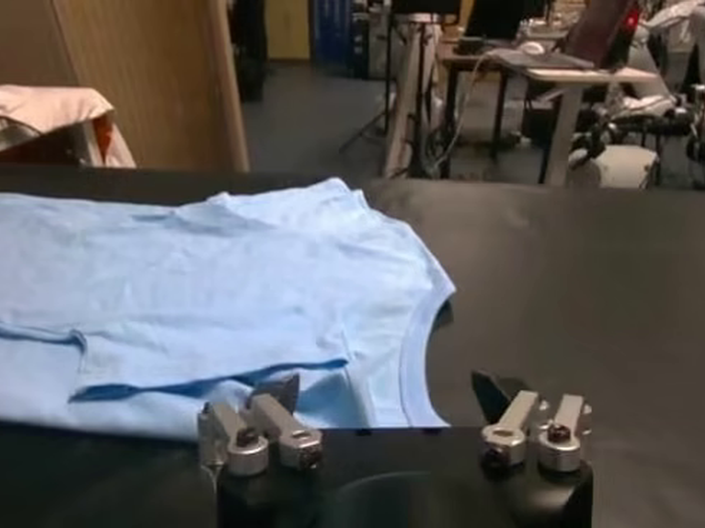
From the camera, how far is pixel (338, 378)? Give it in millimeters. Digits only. 289
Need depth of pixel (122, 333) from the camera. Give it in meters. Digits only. 0.334
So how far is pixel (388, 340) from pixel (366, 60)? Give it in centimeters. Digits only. 591.3
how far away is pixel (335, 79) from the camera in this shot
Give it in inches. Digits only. 230.8
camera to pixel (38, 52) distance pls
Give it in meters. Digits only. 1.779
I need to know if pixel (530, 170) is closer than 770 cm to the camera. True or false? True.
